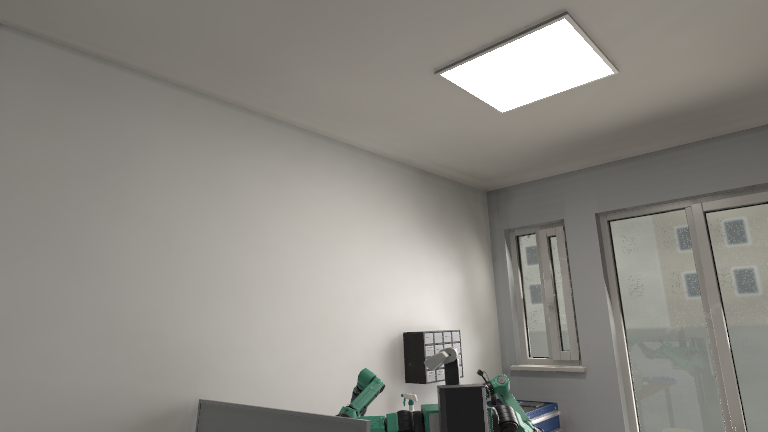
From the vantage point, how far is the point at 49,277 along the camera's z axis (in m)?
1.69

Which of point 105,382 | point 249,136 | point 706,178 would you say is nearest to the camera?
point 105,382

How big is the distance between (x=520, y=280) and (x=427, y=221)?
1061 millimetres

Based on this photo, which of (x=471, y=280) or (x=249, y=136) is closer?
(x=249, y=136)

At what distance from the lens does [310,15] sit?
1742 millimetres

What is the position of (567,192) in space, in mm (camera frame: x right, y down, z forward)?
(1387, -178, 3674)

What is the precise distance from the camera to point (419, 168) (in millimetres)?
3470

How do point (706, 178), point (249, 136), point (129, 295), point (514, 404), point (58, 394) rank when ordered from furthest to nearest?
point (706, 178) > point (249, 136) > point (514, 404) > point (129, 295) > point (58, 394)

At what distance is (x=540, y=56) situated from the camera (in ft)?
6.70

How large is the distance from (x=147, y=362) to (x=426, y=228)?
2.01 meters

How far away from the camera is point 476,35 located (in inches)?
74.89

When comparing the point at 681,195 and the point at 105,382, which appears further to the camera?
the point at 681,195

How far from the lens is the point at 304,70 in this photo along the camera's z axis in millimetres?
2107

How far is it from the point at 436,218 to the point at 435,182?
0.28 metres

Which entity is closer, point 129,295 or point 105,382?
point 105,382

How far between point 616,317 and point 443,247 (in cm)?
129.4

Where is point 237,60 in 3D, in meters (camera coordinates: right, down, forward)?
(-0.606, -0.643, 2.010)

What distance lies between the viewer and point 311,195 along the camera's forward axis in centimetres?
266.3

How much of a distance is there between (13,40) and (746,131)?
3.76 meters

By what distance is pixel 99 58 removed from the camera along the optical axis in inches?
76.79

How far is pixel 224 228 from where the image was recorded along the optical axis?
223.1 centimetres

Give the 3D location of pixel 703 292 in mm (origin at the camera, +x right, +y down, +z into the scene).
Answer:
(2023, 484, 3078)

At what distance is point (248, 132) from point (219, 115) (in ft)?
0.54
